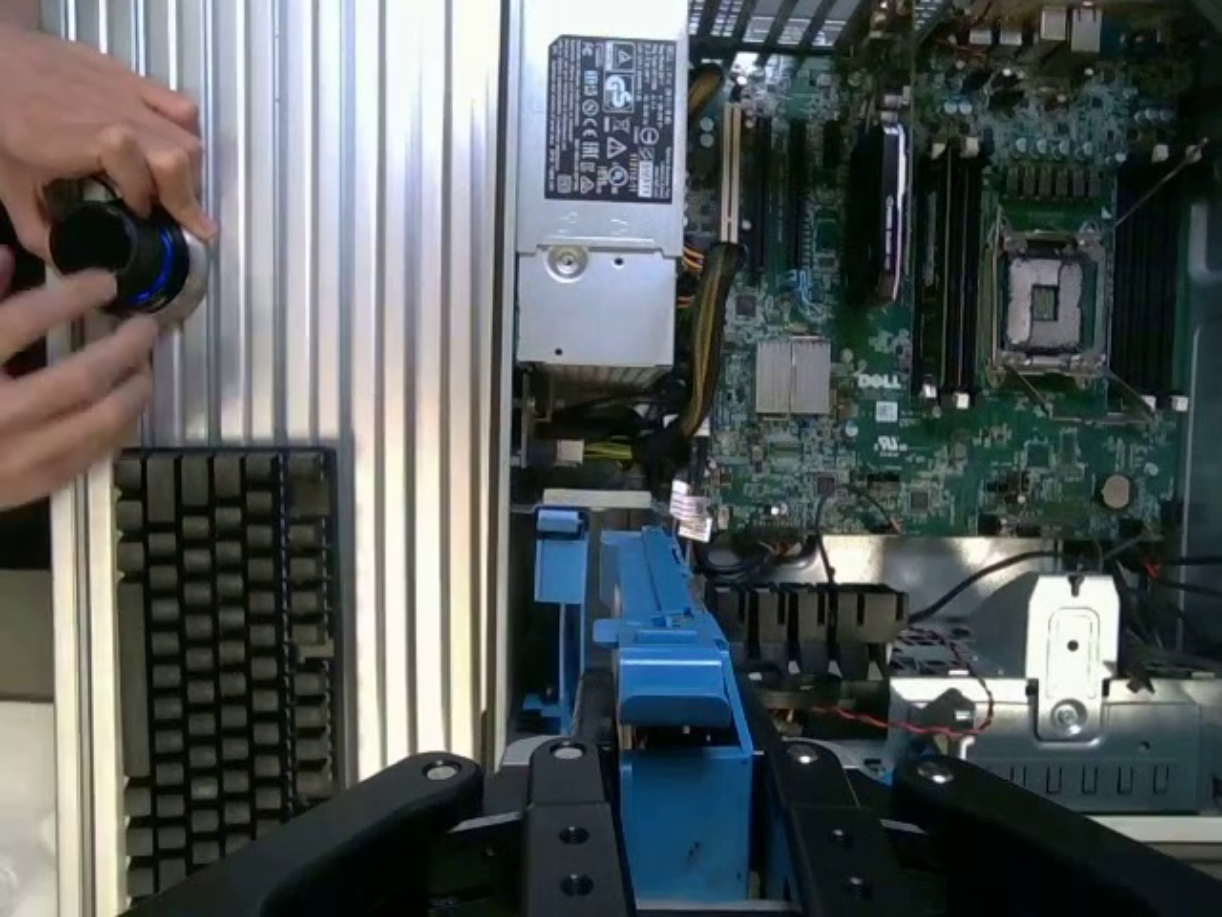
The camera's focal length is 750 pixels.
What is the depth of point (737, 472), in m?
0.452
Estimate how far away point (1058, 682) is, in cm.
38.0
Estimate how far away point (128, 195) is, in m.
0.405
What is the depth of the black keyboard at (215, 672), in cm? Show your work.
Real size ~ 12.1 cm
Edges: (120, 674), (336, 670)
Size in the image = sqrt((336 - 120)**2 + (674 - 670)**2) = 216 px
Distance from the camera = focal length * real size / size in the image = 750 * 12.1 / 216 = 42.0 cm
